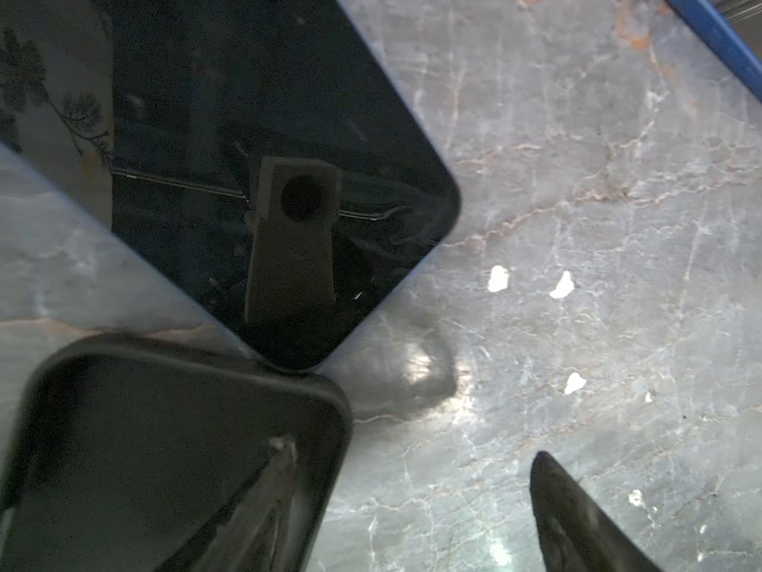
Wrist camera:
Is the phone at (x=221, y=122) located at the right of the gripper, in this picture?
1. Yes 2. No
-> 2.
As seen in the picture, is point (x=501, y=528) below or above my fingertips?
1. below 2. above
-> 1.
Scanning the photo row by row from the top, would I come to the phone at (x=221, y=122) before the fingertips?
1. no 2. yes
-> 2.
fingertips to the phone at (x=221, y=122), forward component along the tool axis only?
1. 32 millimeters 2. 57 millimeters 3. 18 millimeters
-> 3.
